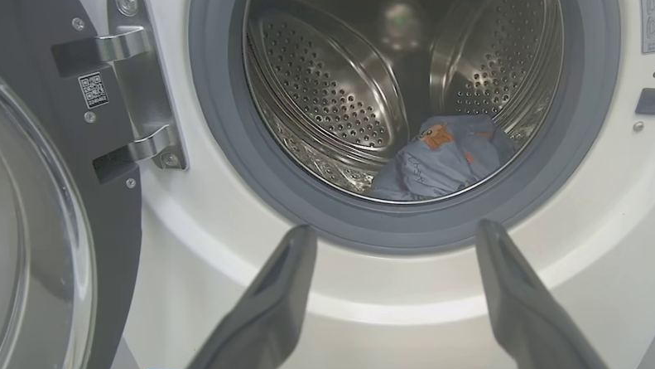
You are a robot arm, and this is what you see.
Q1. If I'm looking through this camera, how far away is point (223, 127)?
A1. 33.7 centimeters

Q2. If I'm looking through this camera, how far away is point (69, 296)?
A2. 21.5 centimeters

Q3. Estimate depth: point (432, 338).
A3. 41.4 centimeters

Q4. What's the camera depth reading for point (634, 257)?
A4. 33.4 centimeters

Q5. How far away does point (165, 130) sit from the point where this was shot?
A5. 33.4 centimeters

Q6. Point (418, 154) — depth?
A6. 49.7 centimeters

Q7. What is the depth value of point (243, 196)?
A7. 37.1 centimeters

